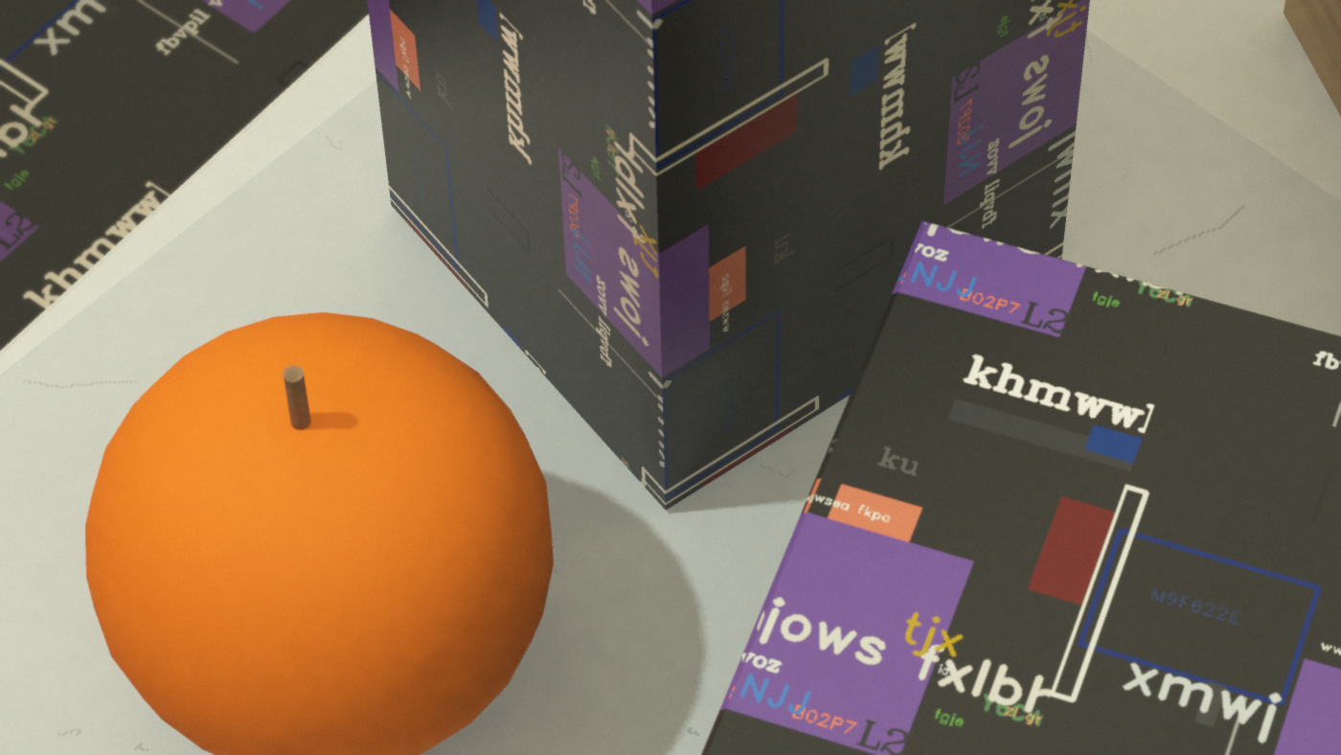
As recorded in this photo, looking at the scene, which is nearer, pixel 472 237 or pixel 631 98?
pixel 631 98

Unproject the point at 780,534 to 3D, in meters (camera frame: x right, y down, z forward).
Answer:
(0.015, 0.021, 0.540)

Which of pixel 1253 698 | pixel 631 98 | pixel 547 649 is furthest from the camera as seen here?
pixel 547 649

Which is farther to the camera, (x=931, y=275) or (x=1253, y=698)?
(x=931, y=275)

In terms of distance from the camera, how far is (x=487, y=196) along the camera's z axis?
0.537m

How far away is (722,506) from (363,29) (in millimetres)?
102

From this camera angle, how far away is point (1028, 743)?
44.3cm

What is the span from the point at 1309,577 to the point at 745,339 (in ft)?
0.320

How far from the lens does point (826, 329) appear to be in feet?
1.755

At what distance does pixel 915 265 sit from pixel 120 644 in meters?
0.110

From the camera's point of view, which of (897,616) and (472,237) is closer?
(897,616)

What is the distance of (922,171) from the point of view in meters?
0.522

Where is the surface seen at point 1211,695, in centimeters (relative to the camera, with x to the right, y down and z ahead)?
(6.1, 3.6, 44.6)

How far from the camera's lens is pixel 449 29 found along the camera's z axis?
51.5cm

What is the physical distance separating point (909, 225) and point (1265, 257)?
65 mm

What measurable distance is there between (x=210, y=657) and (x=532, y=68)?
0.084 meters

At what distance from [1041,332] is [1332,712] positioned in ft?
0.200

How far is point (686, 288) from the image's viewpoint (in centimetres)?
50.4

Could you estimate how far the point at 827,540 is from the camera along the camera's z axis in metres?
0.459

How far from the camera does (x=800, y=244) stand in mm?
515

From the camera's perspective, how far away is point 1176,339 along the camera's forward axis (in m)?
0.475

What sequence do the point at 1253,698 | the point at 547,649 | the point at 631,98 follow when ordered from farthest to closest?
1. the point at 547,649
2. the point at 631,98
3. the point at 1253,698

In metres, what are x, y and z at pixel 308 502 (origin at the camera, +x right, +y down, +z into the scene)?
(-0.044, 0.015, 0.479)
